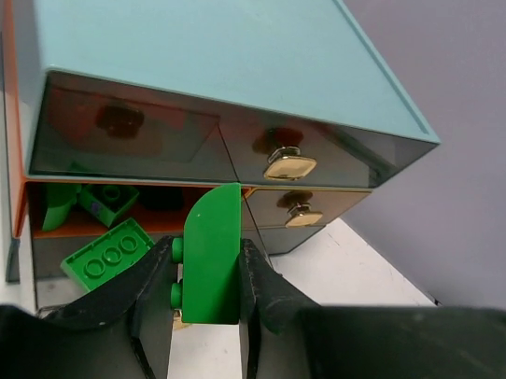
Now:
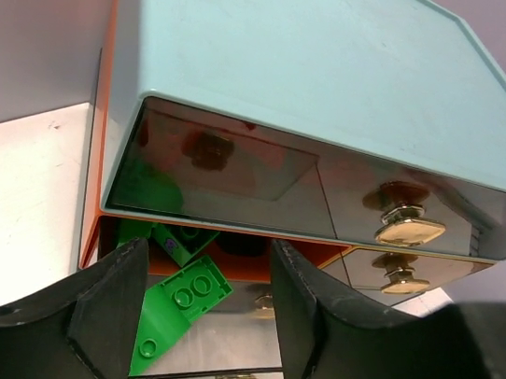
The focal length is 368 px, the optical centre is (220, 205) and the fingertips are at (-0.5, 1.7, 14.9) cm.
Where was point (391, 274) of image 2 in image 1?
[292, 211]
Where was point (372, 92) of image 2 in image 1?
[250, 57]
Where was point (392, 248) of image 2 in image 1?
[286, 186]
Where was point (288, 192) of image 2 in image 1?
[199, 152]
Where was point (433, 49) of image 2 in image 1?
[304, 16]
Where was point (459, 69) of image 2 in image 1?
[327, 32]
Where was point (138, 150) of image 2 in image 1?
[50, 120]
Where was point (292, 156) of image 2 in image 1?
[196, 118]
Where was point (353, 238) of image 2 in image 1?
[252, 181]
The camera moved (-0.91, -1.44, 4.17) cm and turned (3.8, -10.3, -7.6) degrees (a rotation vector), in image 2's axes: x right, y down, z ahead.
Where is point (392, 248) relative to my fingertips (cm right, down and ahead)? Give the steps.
Match in image 1: (286, 186)
Lens distortion: small, but the shift is too small to rely on once the turn is undone
Estimated depth ≈ 25.4 cm
Right of the camera = (x - centre x) * depth / focal length = (392 - 220) * 25.4 / 368 = 11.9 cm
Down from the camera = (y - centre y) * depth / focal length = (248 - 205) * 25.4 / 368 = 3.0 cm
Offset = (right, down, depth) - fingertips = (11.9, 3.0, 25.4) - (-0.5, 1.7, 14.9) = (12.4, 1.3, 10.5) cm
Between the fingers? no
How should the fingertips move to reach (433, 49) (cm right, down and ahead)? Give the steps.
Match in image 1: (304, 16)
Lens distortion: small, but the shift is too small to rely on once the turn is undone
Estimated depth ≈ 28.3 cm
Right of the camera ≈ 16.6 cm
Down from the camera ≈ -12.1 cm
Offset = (right, down, depth) - fingertips = (16.6, -12.1, 28.3) - (-0.5, 1.7, 14.9) = (17.1, -13.8, 13.4) cm
Between the fingers? no
